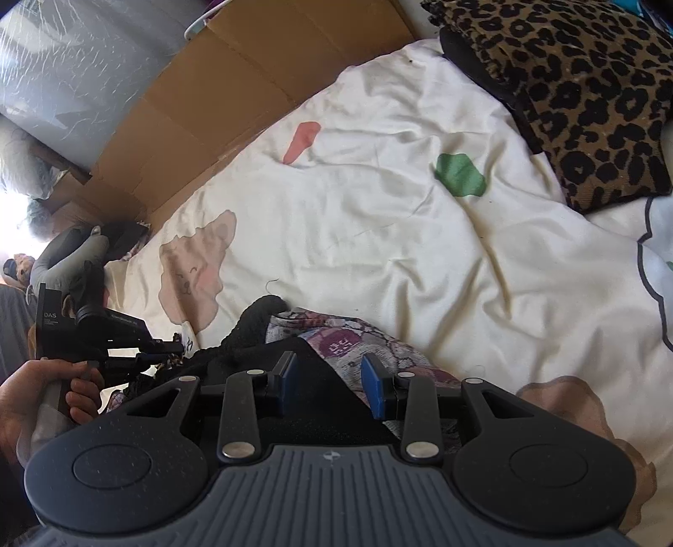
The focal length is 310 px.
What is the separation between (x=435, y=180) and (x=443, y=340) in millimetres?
120

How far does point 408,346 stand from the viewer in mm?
183

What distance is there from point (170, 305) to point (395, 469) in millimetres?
428

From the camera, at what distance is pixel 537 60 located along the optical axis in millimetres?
144

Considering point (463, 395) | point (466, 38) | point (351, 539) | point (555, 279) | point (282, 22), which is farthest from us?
point (282, 22)

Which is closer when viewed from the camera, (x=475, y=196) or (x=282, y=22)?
(x=475, y=196)

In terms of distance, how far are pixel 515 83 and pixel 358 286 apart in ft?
0.67

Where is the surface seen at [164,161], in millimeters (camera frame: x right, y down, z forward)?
(-369, -271, 576)

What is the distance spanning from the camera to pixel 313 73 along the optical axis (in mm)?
408

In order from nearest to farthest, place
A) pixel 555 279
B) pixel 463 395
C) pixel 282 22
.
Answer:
pixel 463 395 < pixel 555 279 < pixel 282 22

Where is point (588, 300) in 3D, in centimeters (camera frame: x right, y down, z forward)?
(14.7, 0.9, 13.6)

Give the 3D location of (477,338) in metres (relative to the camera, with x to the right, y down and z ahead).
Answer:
(0.087, 0.032, 0.173)

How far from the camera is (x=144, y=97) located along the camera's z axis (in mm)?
424

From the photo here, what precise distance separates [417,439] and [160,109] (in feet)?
2.09

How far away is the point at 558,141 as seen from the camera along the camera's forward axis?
0.16 metres

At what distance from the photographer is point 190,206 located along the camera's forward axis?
0.50m

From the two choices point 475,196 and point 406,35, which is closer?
point 475,196

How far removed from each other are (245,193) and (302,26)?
0.26 meters

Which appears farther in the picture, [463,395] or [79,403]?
[79,403]

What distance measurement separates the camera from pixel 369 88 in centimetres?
31.6

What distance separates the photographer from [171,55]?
1.343 ft

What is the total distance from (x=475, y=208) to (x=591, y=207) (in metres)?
0.09

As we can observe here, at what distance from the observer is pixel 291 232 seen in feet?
1.03
